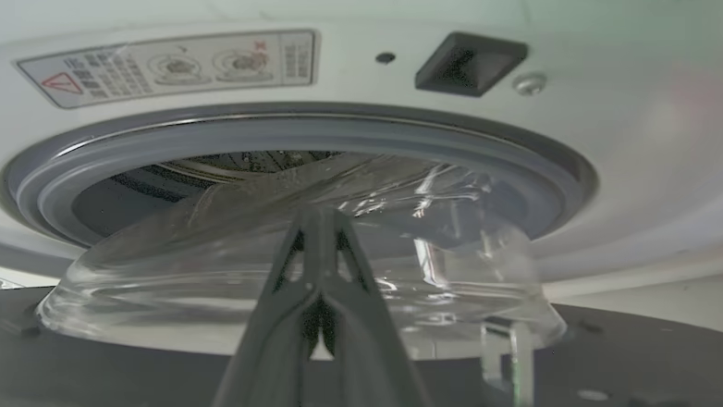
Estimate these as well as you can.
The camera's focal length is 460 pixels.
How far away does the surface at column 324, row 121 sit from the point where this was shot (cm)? 16.4 cm
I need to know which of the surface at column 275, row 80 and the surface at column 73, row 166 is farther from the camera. The surface at column 73, row 166
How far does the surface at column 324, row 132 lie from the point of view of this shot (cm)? 16.7 cm
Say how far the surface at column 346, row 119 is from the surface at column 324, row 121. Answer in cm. 0.8 cm
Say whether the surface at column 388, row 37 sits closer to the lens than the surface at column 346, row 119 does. Yes
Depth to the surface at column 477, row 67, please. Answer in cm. 14.0 cm
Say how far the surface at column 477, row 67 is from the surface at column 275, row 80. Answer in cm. 6.1 cm
